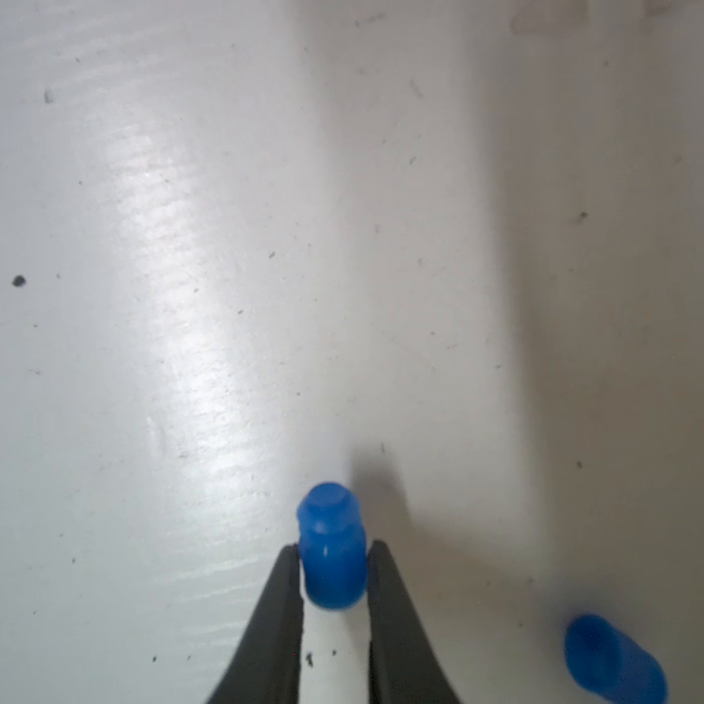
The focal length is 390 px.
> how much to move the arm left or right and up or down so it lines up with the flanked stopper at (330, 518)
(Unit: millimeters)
right by 1mm, then up by 17mm
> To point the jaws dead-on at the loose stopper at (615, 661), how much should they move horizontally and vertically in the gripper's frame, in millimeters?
right by 70mm, then down by 19mm
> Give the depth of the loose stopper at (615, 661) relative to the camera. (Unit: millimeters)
95mm
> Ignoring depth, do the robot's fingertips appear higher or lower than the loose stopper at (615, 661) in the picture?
higher
